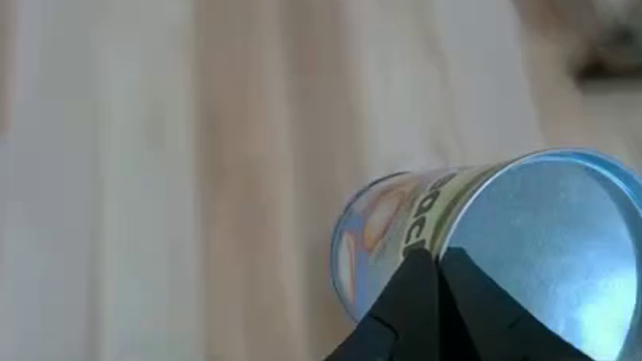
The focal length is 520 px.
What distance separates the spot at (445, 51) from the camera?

28.9 cm

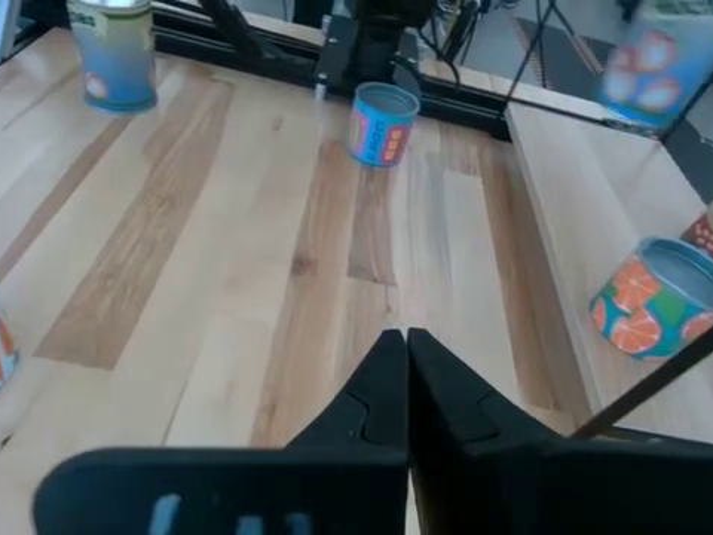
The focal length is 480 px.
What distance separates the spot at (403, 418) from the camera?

6.6 cm

